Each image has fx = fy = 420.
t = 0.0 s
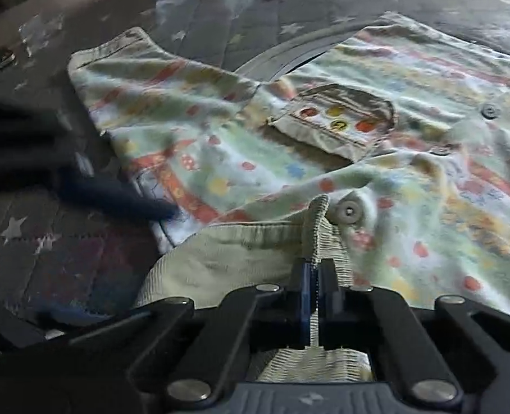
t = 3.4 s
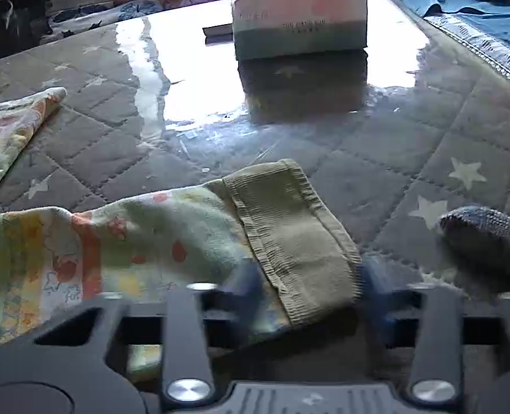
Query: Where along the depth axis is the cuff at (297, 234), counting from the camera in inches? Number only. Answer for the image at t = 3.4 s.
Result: 7.4
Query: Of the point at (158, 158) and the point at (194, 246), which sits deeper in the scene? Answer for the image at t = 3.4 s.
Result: point at (158, 158)
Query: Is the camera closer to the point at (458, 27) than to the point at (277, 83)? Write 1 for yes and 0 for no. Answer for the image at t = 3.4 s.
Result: 0
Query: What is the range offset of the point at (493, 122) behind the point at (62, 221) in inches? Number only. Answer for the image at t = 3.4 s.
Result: 1.3
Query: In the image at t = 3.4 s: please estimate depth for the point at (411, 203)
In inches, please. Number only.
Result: 7.8
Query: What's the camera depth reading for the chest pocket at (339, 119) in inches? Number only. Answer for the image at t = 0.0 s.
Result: 11.7
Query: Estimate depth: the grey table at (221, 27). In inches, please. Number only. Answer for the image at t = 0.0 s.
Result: 17.5
